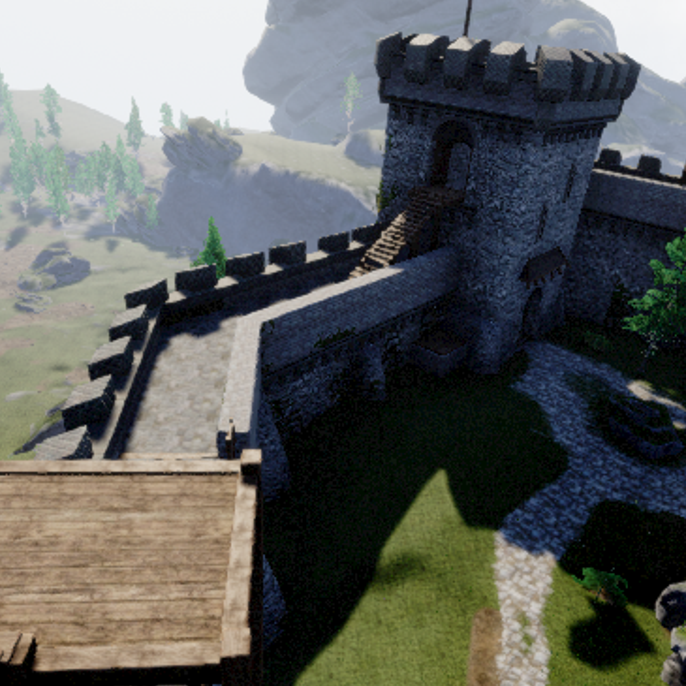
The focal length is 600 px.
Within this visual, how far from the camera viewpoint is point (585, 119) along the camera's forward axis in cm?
3556

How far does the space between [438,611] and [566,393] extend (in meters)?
18.5

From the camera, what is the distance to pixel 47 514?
23.7ft

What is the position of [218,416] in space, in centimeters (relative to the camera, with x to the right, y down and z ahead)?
(-432, 264, 2098)

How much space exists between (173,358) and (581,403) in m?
23.4

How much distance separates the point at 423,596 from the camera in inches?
881

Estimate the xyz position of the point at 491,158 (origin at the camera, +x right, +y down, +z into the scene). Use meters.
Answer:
(8.25, -9.97, 34.73)

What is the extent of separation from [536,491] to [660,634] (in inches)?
325

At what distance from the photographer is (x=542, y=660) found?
1875 centimetres

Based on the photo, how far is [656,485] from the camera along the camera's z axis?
2713cm

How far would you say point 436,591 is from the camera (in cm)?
2241

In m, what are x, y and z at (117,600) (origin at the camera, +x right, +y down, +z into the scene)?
(-2.39, 2.73, 6.12)

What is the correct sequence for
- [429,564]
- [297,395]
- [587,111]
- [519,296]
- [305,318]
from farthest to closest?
[519,296] > [587,111] > [297,395] > [305,318] > [429,564]

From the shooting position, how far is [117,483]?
7789 millimetres

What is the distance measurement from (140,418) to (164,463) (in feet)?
43.5

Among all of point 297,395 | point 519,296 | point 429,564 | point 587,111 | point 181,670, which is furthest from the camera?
point 519,296

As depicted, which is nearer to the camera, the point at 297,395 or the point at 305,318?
the point at 305,318

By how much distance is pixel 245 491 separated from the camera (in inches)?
304

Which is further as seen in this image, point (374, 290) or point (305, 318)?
point (374, 290)

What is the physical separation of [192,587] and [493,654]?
16.7 meters

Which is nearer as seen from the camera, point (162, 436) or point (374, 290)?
point (162, 436)

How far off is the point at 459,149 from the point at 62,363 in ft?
195

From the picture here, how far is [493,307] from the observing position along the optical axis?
3711cm
